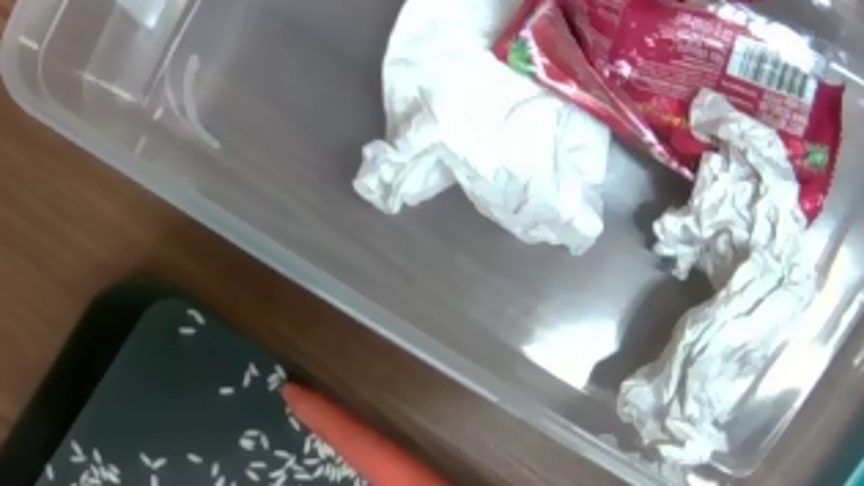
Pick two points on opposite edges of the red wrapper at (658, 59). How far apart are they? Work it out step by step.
Actual size ≈ 12.3 cm
Edge pixels: (519, 11), (841, 123)
Size in the image = √((841 − 519)² + (123 − 11)²) = 341 px
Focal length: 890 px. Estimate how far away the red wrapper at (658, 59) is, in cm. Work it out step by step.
Depth = focal length × actual size / size in the image = 890 × 12.3 / 341 = 32.1 cm
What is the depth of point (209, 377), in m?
0.371
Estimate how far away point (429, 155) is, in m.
0.324
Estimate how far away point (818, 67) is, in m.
0.327
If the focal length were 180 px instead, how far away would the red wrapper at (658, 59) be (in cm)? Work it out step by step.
Depth = focal length × actual size / size in the image = 180 × 12.3 / 341 = 6.5 cm
